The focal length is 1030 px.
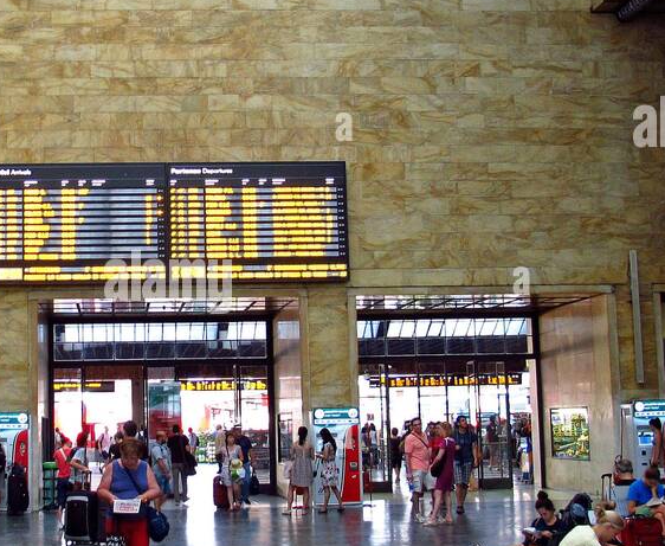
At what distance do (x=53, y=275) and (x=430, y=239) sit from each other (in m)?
7.42

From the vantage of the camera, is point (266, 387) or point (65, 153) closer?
point (65, 153)

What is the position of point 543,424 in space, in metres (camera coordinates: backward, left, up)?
(-24.29, -4.70, -3.46)

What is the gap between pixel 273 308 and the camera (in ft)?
74.6

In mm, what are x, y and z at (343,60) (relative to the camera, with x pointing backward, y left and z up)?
(-21258, -166, 4210)

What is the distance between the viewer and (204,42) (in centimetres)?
2078

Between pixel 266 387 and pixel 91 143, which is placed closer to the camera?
pixel 91 143

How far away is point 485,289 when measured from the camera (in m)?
21.0

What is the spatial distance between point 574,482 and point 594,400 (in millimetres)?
1835

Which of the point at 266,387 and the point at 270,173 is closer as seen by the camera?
the point at 270,173

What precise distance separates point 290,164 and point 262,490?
8198mm

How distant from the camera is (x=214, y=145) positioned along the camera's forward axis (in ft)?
67.0

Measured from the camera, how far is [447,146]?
21335 millimetres

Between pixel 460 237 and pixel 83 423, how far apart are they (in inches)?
418

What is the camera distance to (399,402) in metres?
27.1

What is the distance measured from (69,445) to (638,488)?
11.8 meters

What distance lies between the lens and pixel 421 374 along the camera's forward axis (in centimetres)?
2707

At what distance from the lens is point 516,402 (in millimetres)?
27814

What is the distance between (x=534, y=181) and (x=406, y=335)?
677cm

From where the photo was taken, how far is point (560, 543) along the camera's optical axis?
9258mm

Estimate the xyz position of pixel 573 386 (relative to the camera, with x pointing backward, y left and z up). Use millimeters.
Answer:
(-22883, -5015, -2444)
